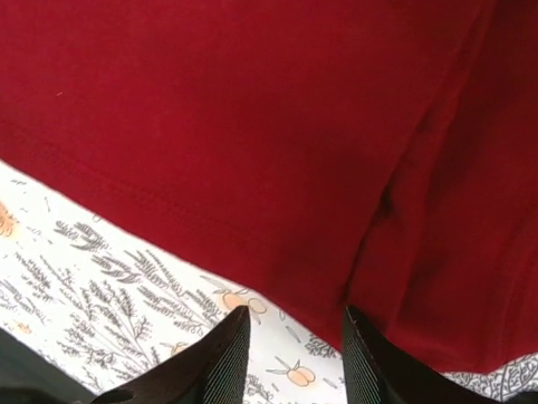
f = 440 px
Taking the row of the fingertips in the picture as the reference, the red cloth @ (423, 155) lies above it.
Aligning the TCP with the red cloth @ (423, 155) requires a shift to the right.
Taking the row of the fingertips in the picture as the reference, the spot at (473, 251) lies above it.
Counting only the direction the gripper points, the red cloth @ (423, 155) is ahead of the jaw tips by 1.3cm.
